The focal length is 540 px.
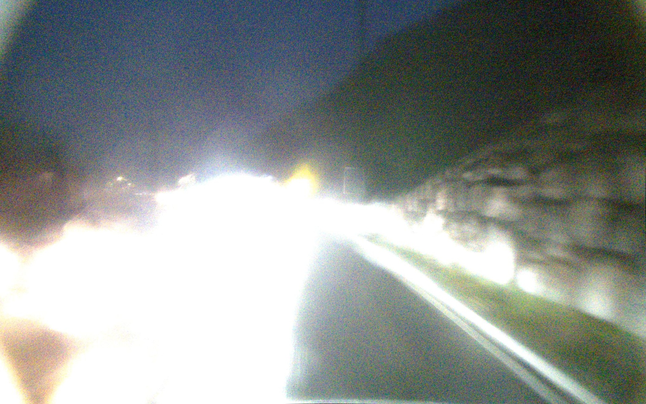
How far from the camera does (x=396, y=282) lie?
1038cm

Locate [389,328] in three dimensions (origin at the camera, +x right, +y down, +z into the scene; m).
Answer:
(0.76, 1.53, 6.75)

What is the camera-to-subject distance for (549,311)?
21.8 ft

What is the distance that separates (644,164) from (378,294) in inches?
188

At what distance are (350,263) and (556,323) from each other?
7570 mm

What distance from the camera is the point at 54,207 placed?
6.77m

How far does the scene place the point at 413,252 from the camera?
1453cm

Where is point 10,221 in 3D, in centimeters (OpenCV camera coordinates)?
(-388, 27, 663)

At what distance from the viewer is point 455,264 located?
1104 cm

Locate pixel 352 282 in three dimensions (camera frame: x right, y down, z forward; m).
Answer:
(0.47, 1.55, 10.62)

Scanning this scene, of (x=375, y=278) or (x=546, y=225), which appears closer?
(x=546, y=225)

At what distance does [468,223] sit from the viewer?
11457mm

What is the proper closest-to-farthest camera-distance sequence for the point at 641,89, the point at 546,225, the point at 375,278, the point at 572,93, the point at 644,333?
the point at 644,333, the point at 641,89, the point at 546,225, the point at 375,278, the point at 572,93

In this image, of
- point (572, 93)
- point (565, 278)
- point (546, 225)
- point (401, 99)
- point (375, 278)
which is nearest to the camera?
point (565, 278)

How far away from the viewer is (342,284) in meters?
10.1

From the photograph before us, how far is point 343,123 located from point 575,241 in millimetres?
62827

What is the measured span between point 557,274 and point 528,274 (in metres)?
0.90

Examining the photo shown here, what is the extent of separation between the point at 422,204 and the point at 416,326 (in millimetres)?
9261

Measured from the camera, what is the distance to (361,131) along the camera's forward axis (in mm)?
59085

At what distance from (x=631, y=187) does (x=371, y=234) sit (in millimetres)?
16971

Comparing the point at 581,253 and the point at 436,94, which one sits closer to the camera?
the point at 581,253

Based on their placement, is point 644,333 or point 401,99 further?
point 401,99

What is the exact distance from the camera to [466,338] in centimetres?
631
